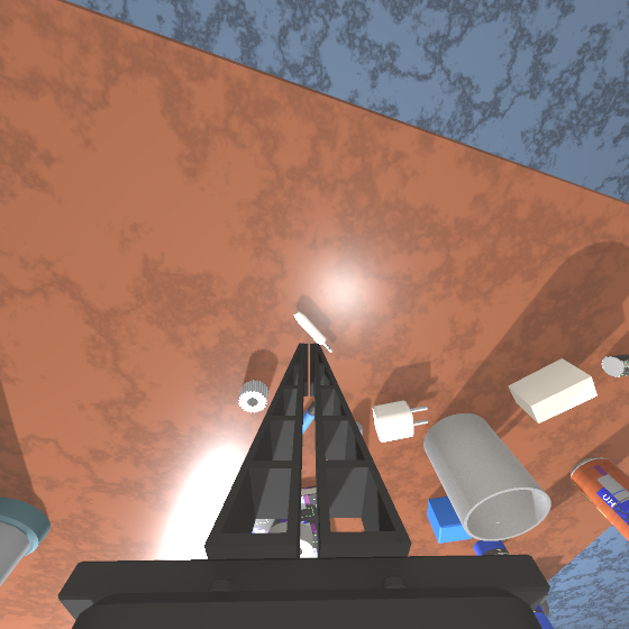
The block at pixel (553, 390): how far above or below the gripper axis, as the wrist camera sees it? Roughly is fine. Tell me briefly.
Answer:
92 millimetres down in the wrist view.
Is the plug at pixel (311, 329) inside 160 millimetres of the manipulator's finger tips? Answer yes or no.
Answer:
yes
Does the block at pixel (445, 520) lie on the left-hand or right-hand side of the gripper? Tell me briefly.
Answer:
Easy: right.
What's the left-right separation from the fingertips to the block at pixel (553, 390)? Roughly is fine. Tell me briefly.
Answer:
Around 235 millimetres to the right.
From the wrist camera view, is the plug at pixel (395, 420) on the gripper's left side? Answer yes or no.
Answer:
no
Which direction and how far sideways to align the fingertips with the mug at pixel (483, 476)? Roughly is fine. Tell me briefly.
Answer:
Estimate: 153 millimetres to the right.
